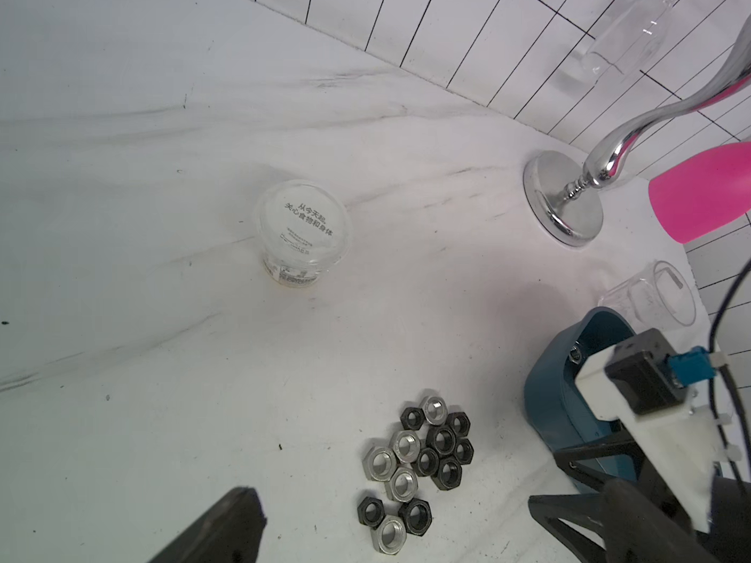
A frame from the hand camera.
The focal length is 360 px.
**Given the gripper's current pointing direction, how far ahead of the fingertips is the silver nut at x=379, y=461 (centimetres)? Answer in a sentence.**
In the pointing direction, the distance still to close between the jaws and the silver nut at x=379, y=461 is 14.1 centimetres.

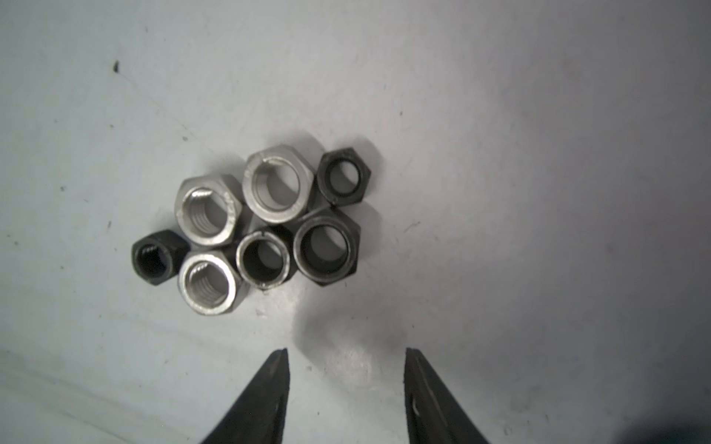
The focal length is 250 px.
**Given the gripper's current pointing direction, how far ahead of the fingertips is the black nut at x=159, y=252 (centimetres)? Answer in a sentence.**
In the pointing direction, the distance still to close between the jaws and the black nut at x=159, y=252 is 2.2 centimetres.

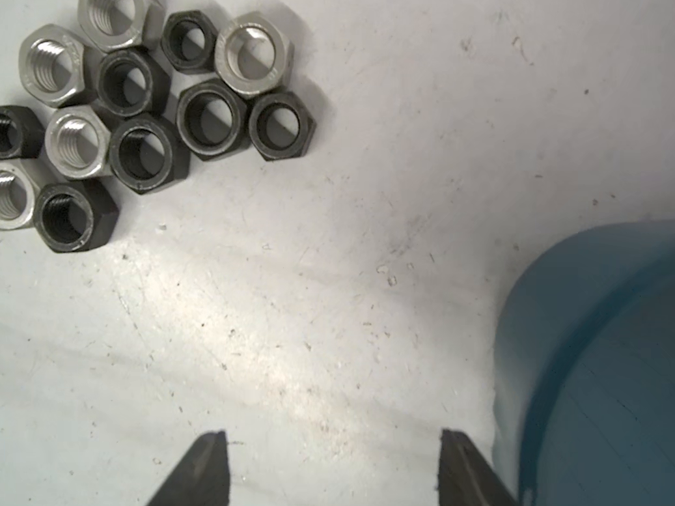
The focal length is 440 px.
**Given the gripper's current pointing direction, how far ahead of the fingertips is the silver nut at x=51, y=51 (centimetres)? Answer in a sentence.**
In the pointing direction, the distance still to close between the jaws and the silver nut at x=51, y=51 is 9.7 centimetres.

